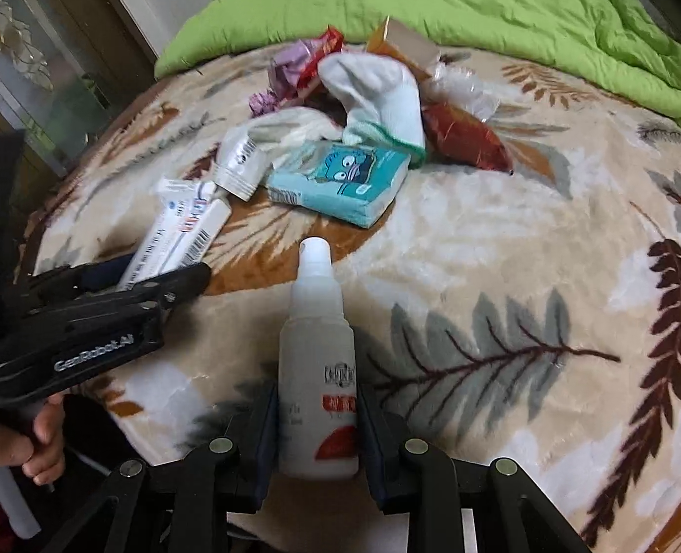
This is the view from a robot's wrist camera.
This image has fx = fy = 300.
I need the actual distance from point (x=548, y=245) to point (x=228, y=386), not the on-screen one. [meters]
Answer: Around 0.182 m.
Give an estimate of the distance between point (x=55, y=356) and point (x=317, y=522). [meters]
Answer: Estimated: 0.126 m.
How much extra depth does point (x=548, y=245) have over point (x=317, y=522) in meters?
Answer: It's 0.038 m farther away.
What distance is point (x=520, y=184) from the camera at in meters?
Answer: 0.167 m or so.
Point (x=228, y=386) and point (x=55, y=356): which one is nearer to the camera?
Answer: Point (x=55, y=356), by the look of it.
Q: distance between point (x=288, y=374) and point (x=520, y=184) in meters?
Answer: Estimated: 0.180 m.
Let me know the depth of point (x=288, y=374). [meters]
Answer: About 0.101 m from the camera.
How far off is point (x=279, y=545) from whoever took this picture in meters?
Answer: I'd estimate 0.100 m.
